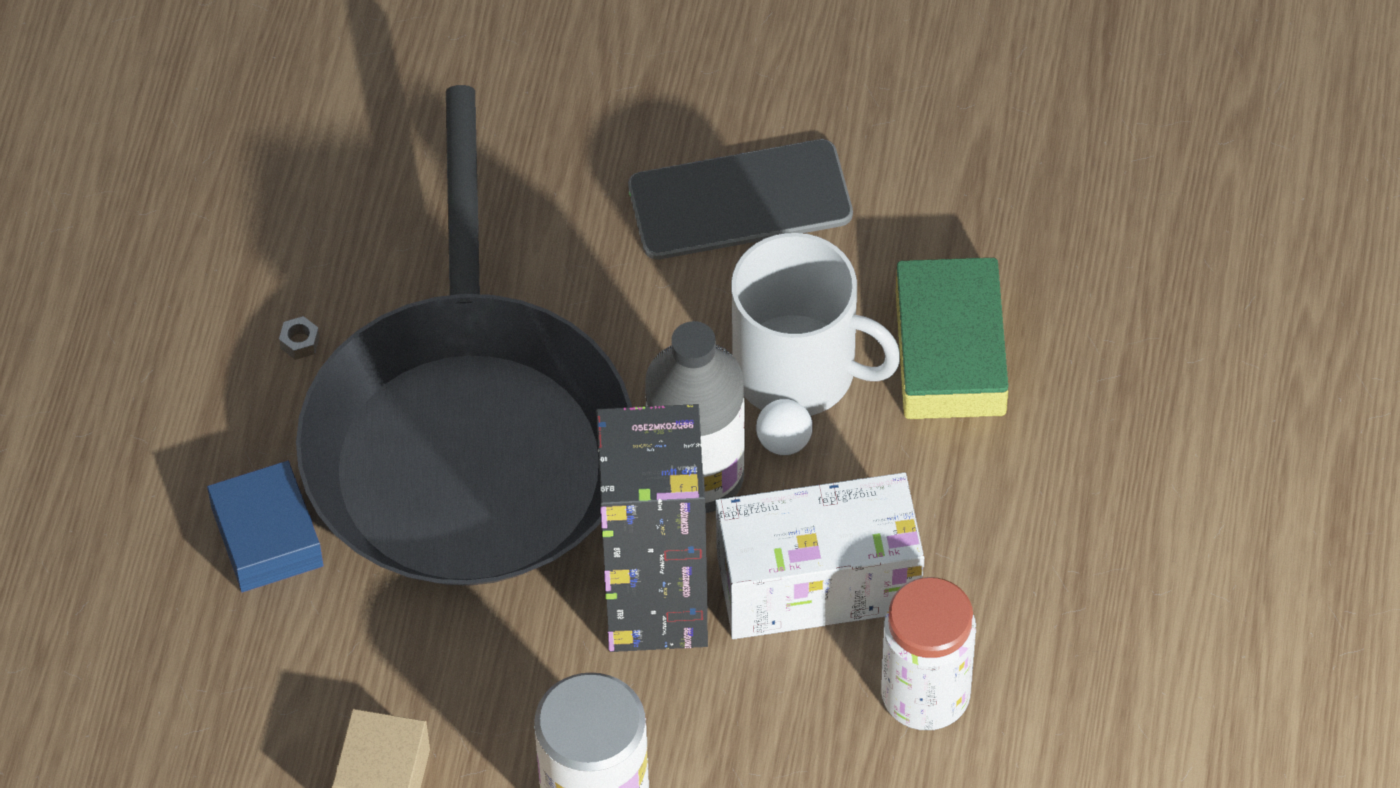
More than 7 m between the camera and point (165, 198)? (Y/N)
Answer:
N
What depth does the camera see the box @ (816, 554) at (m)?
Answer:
3.16 m
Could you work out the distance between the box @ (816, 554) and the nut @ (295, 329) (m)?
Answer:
0.45 m
